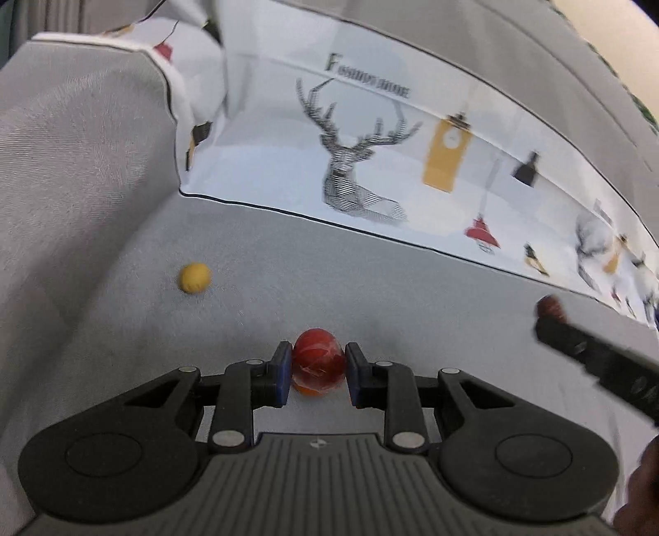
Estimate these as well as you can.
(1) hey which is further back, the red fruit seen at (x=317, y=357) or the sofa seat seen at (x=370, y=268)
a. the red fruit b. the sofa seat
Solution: b
